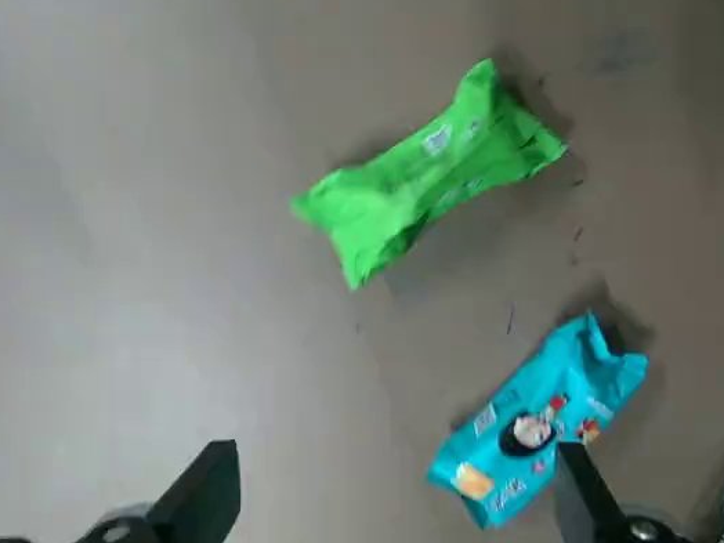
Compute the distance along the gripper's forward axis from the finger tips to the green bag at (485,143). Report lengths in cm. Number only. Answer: 10.0
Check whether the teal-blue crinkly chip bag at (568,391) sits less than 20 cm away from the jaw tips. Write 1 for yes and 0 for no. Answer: 1
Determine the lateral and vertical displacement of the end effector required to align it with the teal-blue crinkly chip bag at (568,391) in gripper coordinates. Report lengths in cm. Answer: 7.9 to the right, 2.8 down
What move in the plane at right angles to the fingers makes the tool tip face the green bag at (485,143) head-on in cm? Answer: 3.3 to the right, 9.7 up
